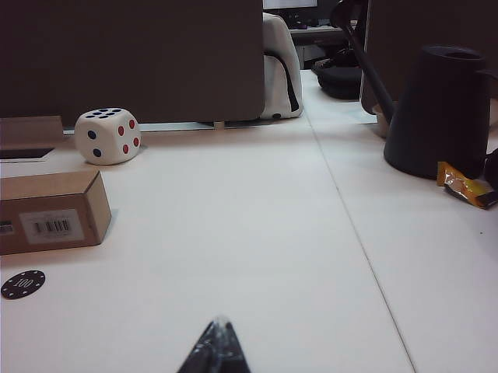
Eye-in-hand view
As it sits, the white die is 80 mm tall.
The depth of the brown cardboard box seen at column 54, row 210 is 382 mm.
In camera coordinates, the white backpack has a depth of 794 mm.
